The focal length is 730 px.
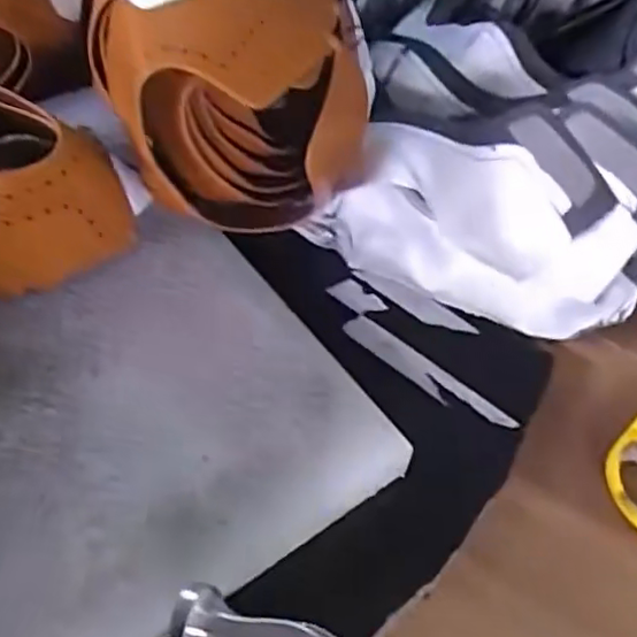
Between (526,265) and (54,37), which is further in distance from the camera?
(54,37)

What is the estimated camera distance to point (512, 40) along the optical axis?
0.599 metres

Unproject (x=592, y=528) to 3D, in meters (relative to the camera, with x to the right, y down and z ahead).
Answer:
(0.154, 0.117, 0.413)

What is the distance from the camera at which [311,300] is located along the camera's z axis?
48.1cm

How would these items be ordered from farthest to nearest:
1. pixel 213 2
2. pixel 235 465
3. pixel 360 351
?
pixel 360 351 > pixel 213 2 > pixel 235 465

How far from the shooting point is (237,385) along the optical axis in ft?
1.336

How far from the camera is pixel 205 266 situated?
1.495ft

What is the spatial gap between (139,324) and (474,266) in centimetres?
21.8

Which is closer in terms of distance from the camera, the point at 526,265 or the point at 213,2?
the point at 213,2

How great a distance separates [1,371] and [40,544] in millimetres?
102

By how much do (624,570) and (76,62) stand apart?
0.501 metres

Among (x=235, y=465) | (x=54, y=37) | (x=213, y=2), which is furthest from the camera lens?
(x=54, y=37)

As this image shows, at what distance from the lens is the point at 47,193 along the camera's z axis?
39.8 cm

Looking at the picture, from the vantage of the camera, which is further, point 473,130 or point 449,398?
point 473,130

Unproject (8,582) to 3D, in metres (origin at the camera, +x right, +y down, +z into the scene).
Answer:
(-0.140, 0.119, 0.338)

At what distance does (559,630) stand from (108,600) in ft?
0.737

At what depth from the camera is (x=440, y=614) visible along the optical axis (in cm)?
37.8

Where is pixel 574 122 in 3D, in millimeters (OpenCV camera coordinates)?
(176, -134, 488)

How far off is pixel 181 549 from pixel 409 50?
1.391ft

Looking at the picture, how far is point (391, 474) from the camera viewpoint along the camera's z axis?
401 millimetres

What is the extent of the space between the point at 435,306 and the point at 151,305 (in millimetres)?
188

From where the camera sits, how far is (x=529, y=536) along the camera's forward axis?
40.4 cm

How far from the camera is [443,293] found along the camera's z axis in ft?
1.613
